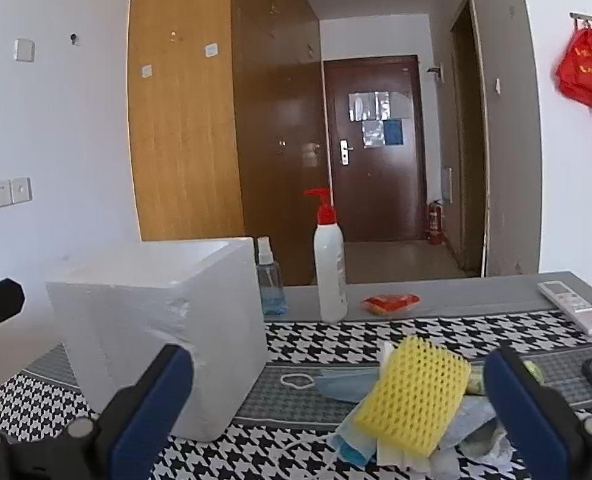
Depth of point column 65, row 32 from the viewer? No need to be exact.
1.2 m
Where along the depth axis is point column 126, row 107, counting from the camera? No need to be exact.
1.6 m
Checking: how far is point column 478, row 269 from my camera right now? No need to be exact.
2.7 m
